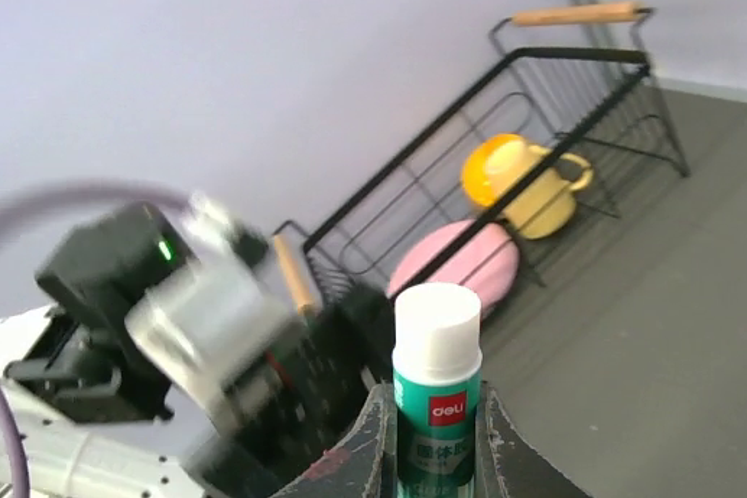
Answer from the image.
The real width of the small white cap @ <438, 315> is roughly 17 mm.
The glue stick @ <438, 355> and the small white cap @ <438, 315> are 8 mm apart.
